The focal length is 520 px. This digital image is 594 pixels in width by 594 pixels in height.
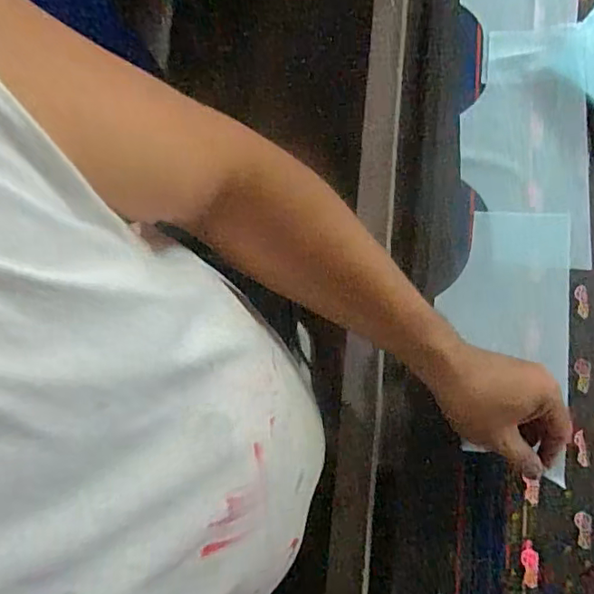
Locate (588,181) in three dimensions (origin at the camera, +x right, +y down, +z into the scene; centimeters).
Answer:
(32.3, -12.8, 52.9)

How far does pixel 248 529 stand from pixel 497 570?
289 millimetres

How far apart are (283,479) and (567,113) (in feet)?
1.600

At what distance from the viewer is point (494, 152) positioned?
0.558 meters

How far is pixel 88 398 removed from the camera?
0.243 metres

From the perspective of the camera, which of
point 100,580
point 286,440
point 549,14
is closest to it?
point 100,580

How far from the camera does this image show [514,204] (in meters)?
0.541

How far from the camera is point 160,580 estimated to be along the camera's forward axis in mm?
300

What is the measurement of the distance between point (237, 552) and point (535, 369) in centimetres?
26.7

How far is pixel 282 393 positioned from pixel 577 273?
1.119ft

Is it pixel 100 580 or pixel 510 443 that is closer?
pixel 100 580

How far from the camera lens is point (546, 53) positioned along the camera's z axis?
1.835 ft

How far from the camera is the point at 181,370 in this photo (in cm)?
29.5

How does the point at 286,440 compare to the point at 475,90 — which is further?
the point at 475,90

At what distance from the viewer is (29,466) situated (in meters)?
0.230

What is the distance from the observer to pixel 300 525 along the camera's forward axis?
1.409 feet

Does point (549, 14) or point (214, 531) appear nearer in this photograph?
point (214, 531)

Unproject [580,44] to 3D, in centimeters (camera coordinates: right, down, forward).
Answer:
(32.4, -28.8, 54.8)

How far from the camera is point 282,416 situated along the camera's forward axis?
0.384 metres

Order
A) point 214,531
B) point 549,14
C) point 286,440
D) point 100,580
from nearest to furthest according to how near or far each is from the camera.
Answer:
point 100,580 → point 214,531 → point 286,440 → point 549,14

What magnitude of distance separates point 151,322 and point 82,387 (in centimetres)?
4.5

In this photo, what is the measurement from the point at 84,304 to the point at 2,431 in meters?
0.055

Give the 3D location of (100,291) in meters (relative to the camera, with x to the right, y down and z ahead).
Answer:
(-0.081, -0.002, 0.245)
